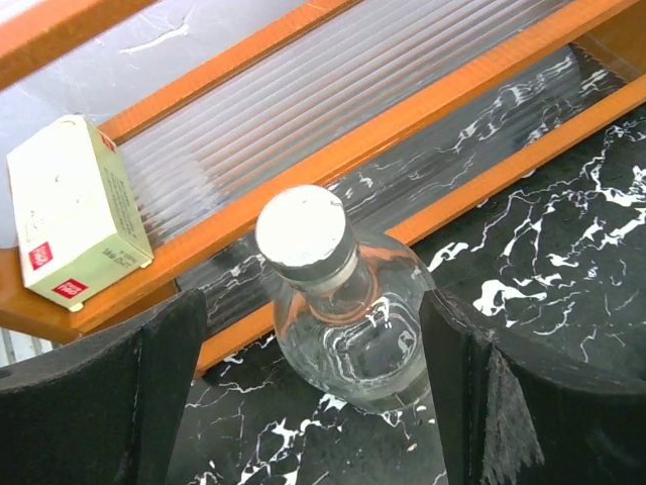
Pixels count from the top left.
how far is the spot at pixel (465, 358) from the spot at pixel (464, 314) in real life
I'd say 1.7 cm.

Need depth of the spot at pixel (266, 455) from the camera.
34.5 cm or so.

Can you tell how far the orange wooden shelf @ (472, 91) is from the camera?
Depth: 25.2 cm.

